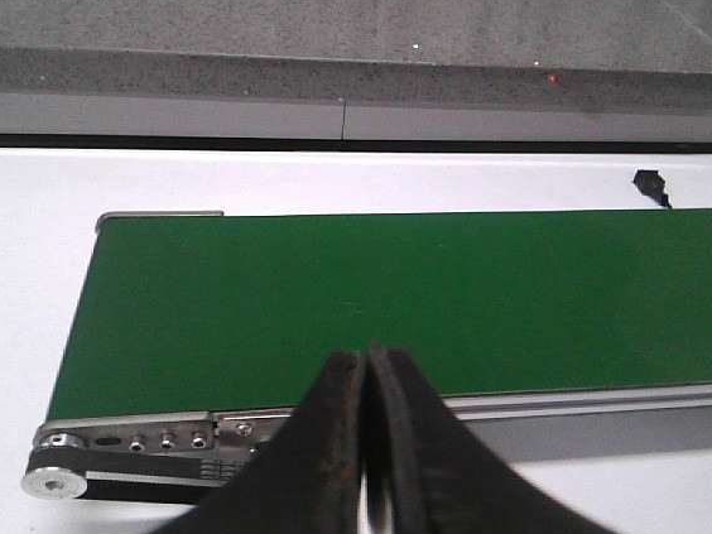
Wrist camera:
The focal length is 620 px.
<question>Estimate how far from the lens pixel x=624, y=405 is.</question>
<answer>343 millimeters.</answer>
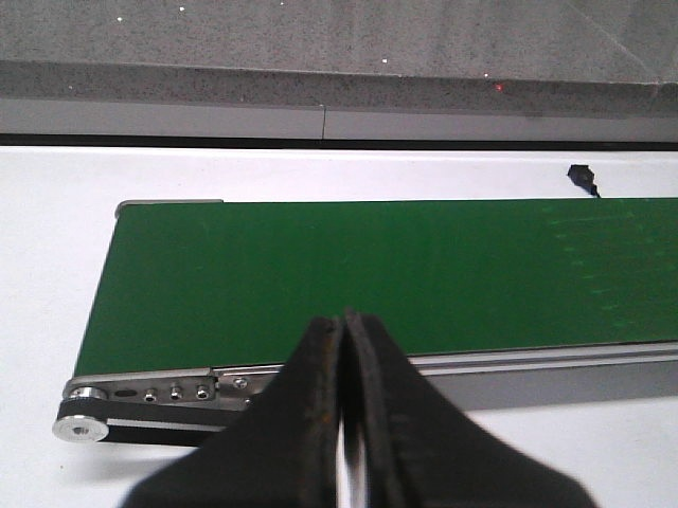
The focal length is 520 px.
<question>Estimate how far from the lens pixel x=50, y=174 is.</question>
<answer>527 millimeters.</answer>
